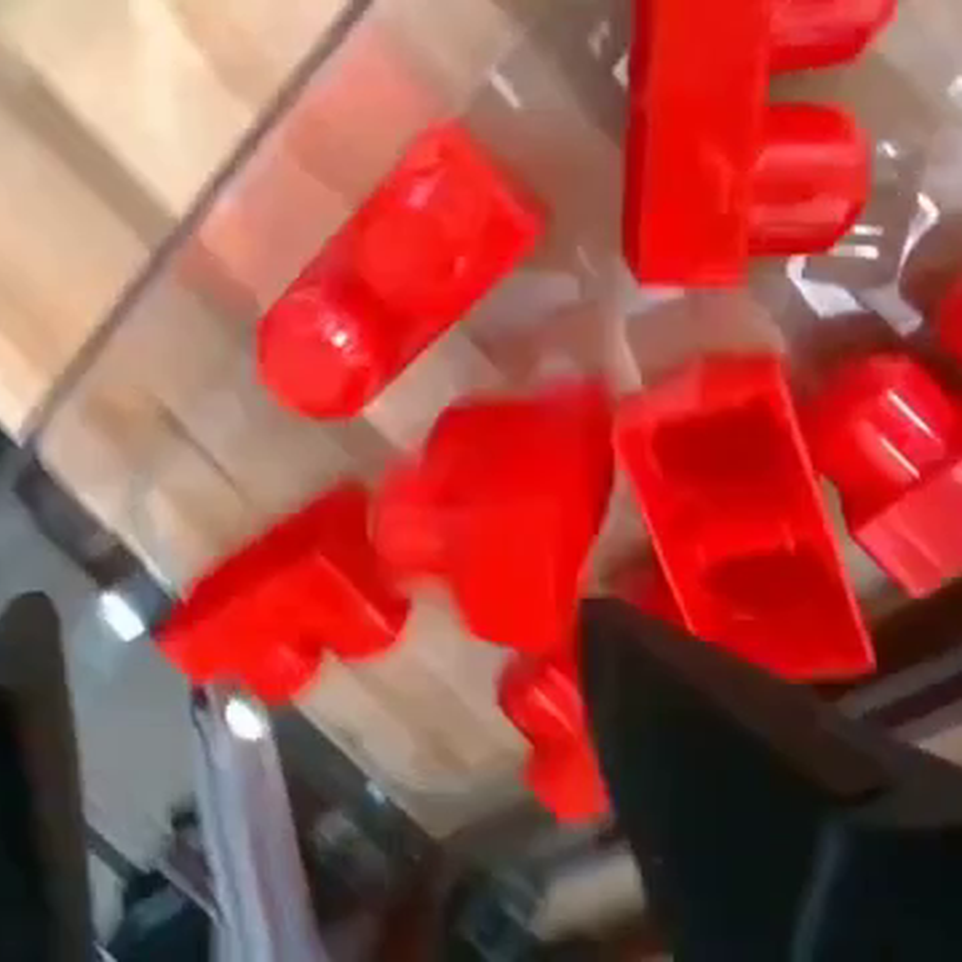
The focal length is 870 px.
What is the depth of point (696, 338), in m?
0.195
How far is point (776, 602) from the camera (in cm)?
17.1
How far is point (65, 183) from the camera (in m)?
0.225
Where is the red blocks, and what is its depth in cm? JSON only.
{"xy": [704, 509], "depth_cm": 16.6}
